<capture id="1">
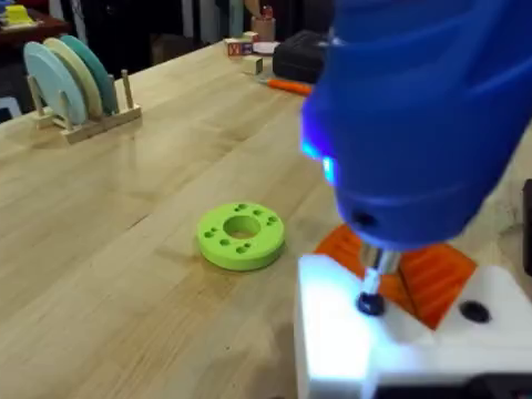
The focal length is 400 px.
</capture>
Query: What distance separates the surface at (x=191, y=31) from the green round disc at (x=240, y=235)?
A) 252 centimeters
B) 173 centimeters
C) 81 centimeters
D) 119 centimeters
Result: A
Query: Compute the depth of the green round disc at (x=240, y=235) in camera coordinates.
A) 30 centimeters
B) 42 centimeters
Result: B
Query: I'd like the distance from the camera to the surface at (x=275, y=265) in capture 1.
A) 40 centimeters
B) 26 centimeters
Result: A
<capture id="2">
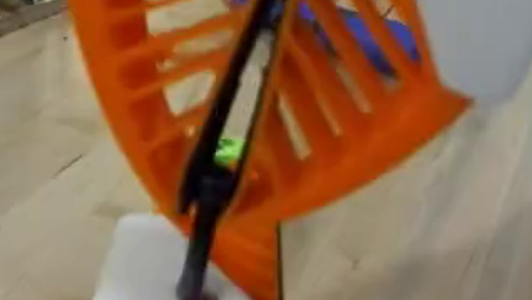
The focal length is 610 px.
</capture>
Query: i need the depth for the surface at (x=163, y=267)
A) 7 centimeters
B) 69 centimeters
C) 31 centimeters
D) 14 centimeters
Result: D
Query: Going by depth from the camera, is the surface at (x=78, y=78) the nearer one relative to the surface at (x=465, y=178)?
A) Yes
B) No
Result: B
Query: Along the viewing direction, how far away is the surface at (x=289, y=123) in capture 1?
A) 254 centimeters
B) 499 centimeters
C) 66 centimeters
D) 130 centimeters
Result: C
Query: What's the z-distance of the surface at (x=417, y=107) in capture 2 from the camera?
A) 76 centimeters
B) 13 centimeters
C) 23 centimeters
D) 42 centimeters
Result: B
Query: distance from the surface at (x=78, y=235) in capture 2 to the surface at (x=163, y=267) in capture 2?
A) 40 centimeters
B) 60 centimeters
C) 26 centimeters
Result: C
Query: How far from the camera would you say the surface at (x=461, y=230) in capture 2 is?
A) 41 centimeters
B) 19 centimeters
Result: A
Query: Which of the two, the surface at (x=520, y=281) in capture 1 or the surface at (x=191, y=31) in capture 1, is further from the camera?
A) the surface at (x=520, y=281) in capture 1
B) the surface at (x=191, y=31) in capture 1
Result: B
